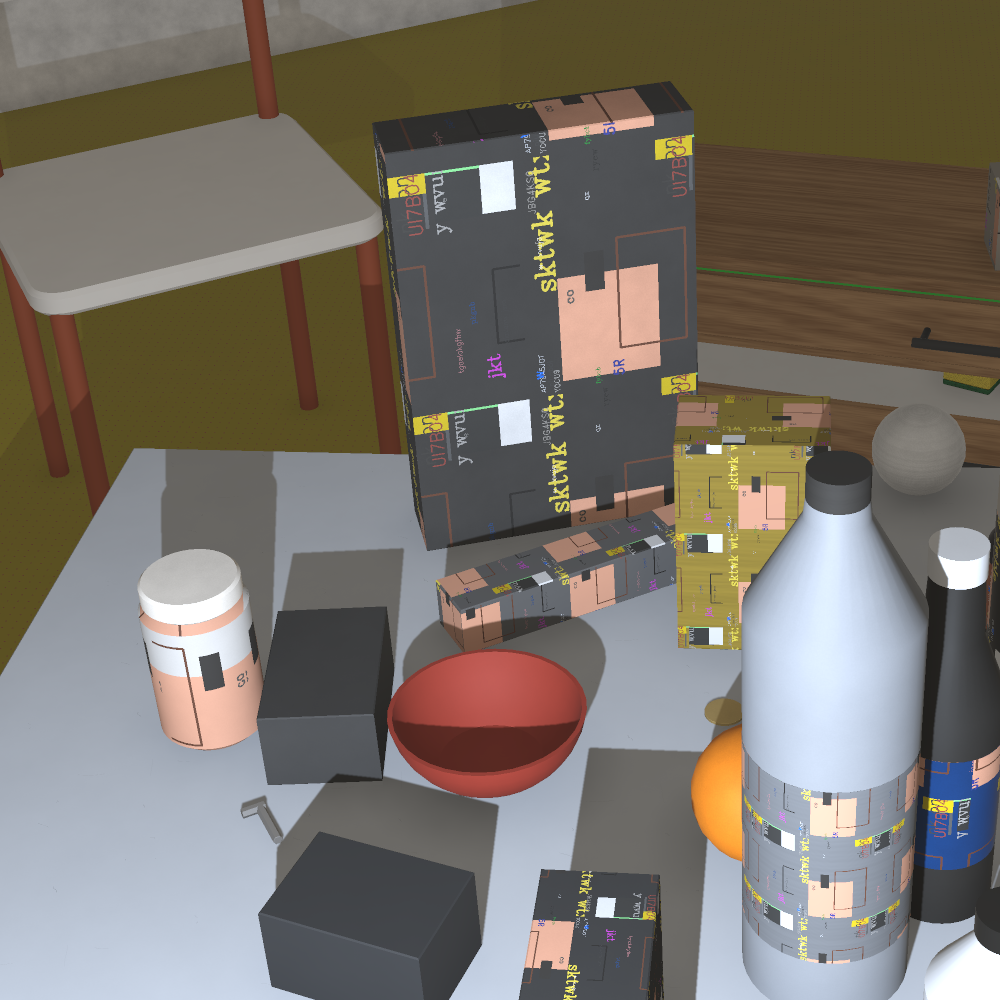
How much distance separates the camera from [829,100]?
3.787 meters

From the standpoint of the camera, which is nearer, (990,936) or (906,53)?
(990,936)

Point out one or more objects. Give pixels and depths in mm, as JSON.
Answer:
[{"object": "hex key", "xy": [264, 819], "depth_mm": 1169}, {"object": "bottle", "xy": [957, 735], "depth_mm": 995}]

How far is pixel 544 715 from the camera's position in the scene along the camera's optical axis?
1.219 meters

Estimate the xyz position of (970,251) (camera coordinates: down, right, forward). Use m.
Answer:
(-0.270, 0.511, 2.121)

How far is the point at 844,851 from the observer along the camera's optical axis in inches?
37.54

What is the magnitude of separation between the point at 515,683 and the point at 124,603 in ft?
1.031

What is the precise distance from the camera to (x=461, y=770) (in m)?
1.196

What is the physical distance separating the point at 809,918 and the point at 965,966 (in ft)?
0.422

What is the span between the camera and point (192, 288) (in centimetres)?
328.3

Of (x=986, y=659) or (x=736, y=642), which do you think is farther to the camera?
(x=736, y=642)

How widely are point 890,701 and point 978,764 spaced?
0.126 meters

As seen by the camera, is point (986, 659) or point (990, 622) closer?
point (986, 659)

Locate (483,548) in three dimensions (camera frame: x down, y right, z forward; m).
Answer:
(0.035, -0.012, 1.405)

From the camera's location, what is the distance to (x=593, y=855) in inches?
44.54

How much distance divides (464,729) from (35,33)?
10.217 feet

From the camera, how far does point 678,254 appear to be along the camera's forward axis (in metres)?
1.320

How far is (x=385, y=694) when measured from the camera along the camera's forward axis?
1234 mm
